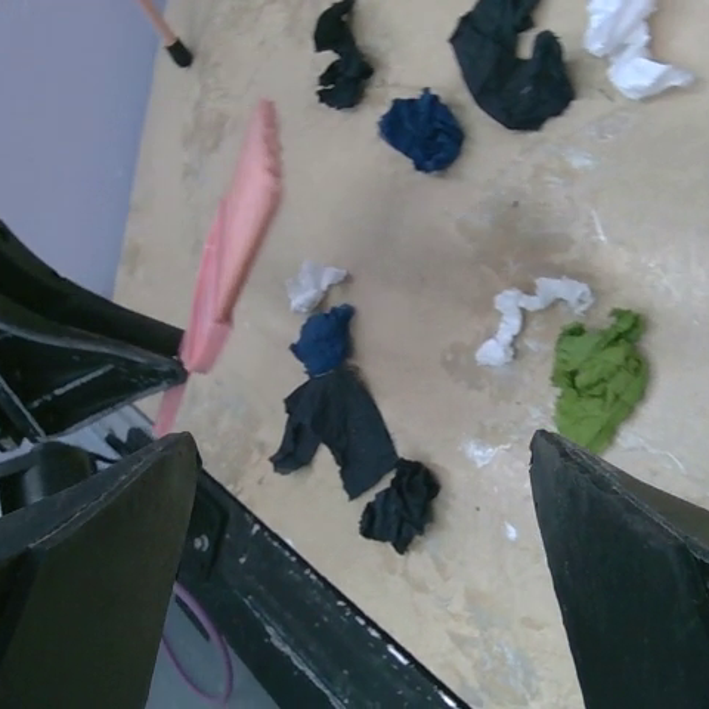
end effector to the green wad at (600, 377) axial (inches) = 5
the green wad at (600, 377) lateral offset (inches) = right by 4
